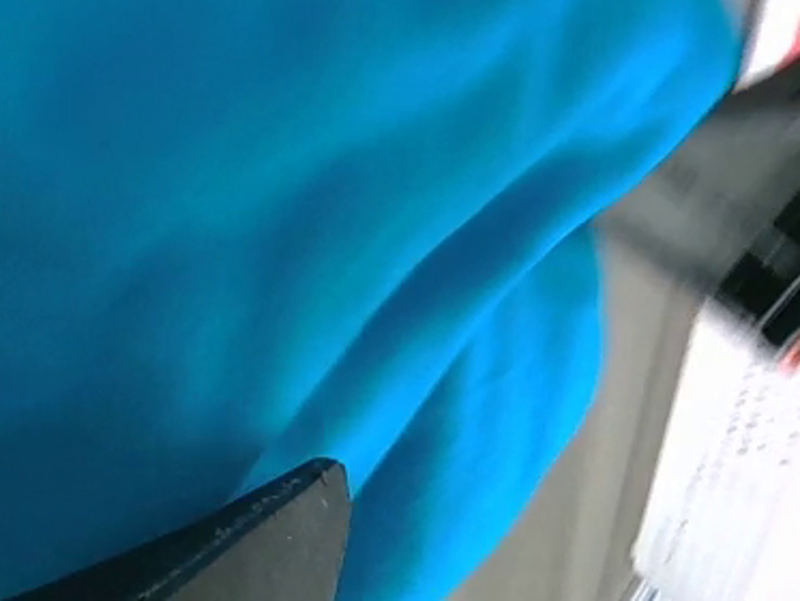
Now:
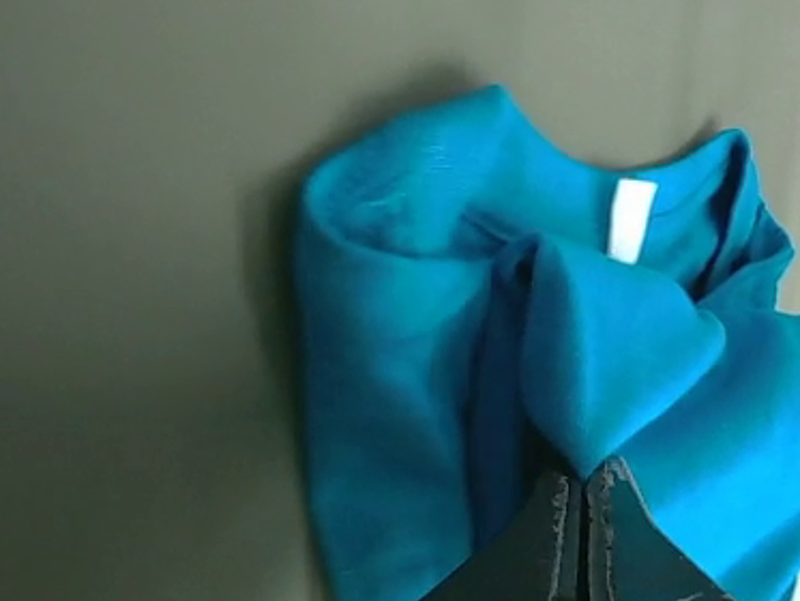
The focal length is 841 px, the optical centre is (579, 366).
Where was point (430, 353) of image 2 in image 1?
out of view
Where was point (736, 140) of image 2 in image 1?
out of view
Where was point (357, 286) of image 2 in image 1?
out of view
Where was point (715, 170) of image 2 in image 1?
out of view
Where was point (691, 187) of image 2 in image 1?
out of view
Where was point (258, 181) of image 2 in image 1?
out of view
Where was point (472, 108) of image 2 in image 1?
out of view
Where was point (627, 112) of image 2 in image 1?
out of view
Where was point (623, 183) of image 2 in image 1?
out of view
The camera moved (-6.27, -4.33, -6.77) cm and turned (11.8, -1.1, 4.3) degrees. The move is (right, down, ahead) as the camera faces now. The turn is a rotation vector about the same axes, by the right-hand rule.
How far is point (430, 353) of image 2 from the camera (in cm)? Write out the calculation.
Same point in image 1: out of view, so can't triangulate
Estimated depth: about 13.8 cm
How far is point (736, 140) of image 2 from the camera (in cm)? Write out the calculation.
Same point in image 1: out of view, so can't triangulate
Estimated depth: about 27.2 cm
